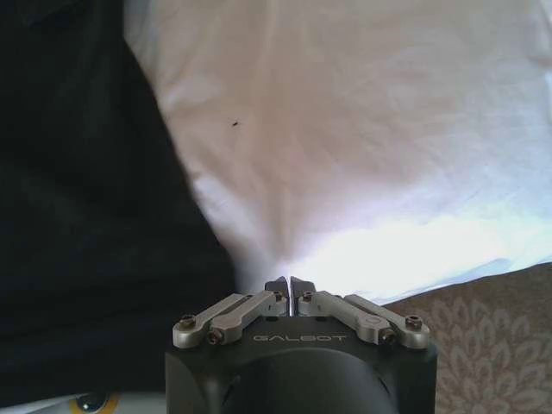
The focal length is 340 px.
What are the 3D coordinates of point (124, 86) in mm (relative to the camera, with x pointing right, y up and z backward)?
(-108, 90, -245)

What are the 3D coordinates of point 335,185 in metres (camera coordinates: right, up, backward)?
(0.043, 0.016, -0.233)

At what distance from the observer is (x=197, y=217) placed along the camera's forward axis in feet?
0.769

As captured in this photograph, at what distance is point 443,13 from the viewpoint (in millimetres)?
240

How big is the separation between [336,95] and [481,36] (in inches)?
4.46

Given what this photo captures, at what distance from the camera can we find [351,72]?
23.9 cm

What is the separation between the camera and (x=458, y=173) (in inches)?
9.11

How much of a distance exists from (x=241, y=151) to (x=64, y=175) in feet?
0.411

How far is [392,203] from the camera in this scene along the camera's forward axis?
23.1 centimetres

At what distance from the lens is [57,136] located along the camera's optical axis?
0.775 ft

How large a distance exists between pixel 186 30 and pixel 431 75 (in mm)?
182

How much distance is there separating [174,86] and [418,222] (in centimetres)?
20.0

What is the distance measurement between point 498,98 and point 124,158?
10.54 inches

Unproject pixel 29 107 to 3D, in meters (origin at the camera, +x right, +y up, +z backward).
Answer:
(-0.174, 0.073, -0.240)

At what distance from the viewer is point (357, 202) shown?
0.762ft

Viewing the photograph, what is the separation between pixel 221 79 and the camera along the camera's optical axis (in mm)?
245

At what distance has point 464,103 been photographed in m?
0.238

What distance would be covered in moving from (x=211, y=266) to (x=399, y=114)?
16.7 cm
